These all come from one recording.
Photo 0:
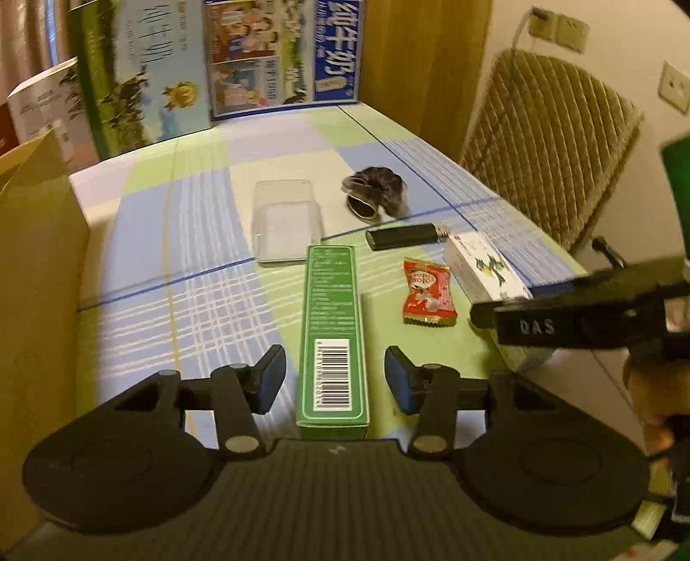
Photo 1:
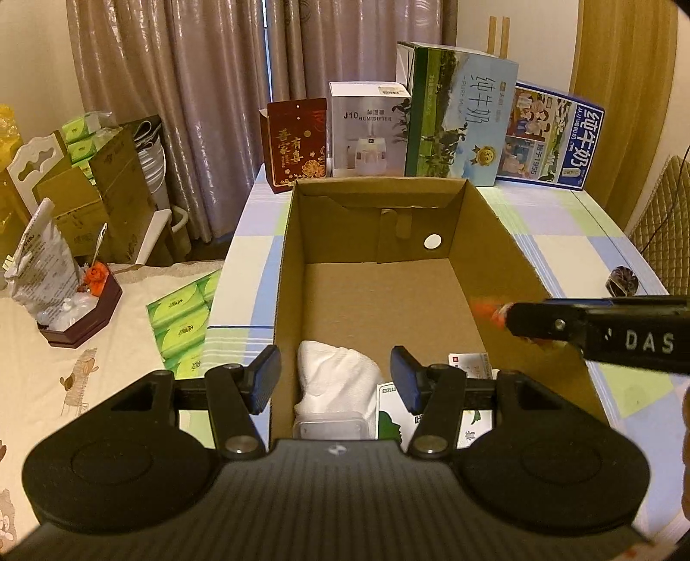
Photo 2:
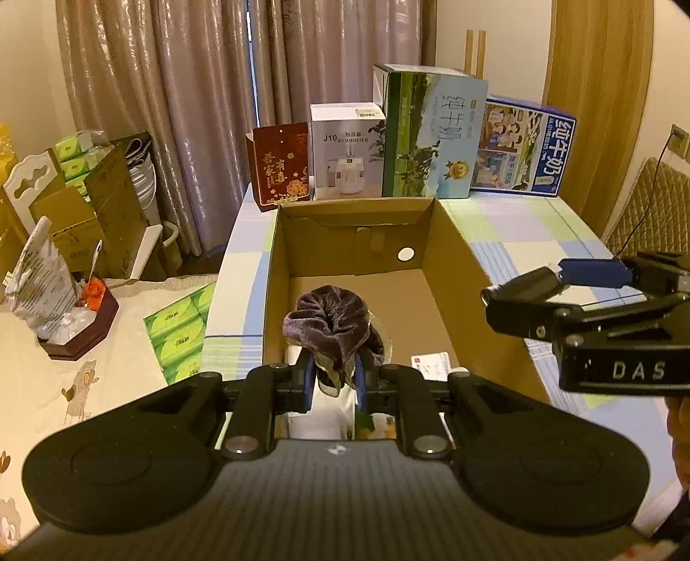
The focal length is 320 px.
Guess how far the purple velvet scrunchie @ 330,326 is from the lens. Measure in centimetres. Approximately 14.8cm.
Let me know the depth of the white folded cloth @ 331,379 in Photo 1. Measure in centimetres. Maybe 26.1cm.
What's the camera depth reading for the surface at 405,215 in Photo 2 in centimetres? It's roughly 42.3cm from the lens.
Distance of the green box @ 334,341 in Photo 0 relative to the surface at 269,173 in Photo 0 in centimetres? I'd say 27.7cm.
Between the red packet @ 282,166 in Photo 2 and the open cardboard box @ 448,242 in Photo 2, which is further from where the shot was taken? The red packet is further away.
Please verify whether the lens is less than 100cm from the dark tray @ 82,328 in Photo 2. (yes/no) Yes.
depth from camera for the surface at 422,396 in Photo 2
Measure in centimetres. 8.3cm from the camera.
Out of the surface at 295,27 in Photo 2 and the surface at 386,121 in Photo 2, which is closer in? That's the surface at 386,121 in Photo 2.
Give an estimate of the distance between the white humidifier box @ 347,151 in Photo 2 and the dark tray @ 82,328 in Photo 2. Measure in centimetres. Around 81.3cm.
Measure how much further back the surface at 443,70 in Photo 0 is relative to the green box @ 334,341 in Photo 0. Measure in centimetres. The surface at 443,70 in Photo 0 is farther by 56.1cm.
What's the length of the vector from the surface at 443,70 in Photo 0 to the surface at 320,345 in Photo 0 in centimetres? ~86.2cm
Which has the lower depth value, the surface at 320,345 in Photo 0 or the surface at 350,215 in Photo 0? Pretty sure it's the surface at 320,345 in Photo 0.
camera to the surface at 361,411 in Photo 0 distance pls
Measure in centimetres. The camera is 12.4cm from the surface at 361,411 in Photo 0.
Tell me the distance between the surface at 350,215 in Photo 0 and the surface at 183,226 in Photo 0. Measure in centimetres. ~17.0cm
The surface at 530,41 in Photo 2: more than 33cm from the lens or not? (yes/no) Yes.
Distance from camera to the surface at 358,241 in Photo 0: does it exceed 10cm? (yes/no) Yes.
